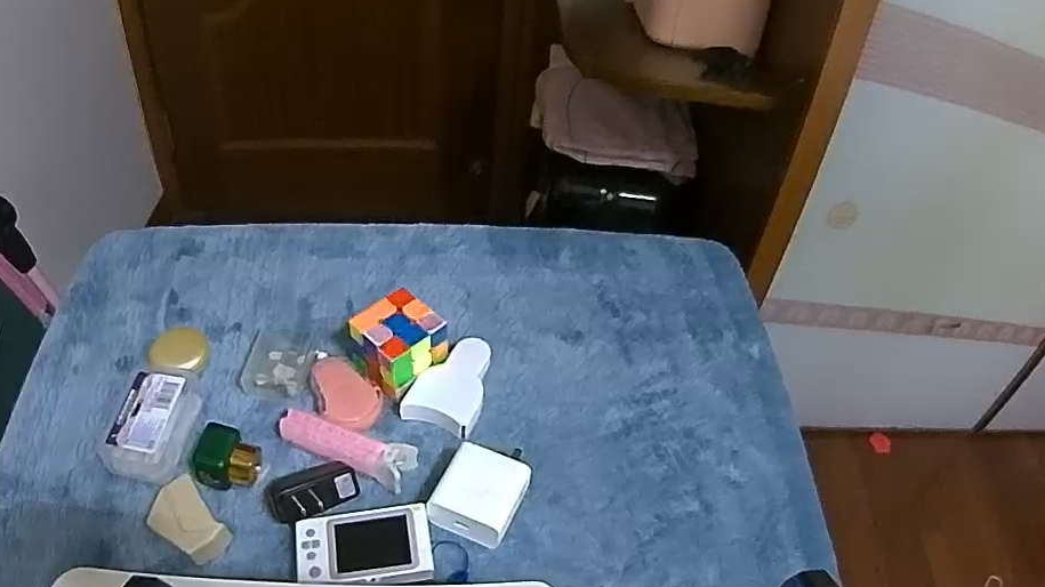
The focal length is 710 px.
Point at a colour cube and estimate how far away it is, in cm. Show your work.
Location: (398, 339)
Opposite edges: (370, 304), (423, 369)
Size in pixels = √((423 - 370)² + (369 - 304)²) = 84 px
Physical size ≈ 6.4 cm
Depth = focal length · physical size / size in pixels = 710 · 6.4 / 84 = 54.1 cm
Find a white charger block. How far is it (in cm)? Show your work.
Location: (480, 495)
Opposite edges: (457, 536), (498, 452)
Size in pixels = √((498 - 457)² + (536 - 452)²) = 93 px
Physical size ≈ 6.3 cm
Depth = focal length · physical size / size in pixels = 710 · 6.3 / 93 = 48.1 cm
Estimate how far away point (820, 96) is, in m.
0.754
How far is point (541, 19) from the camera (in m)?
1.289
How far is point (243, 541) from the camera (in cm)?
45.8
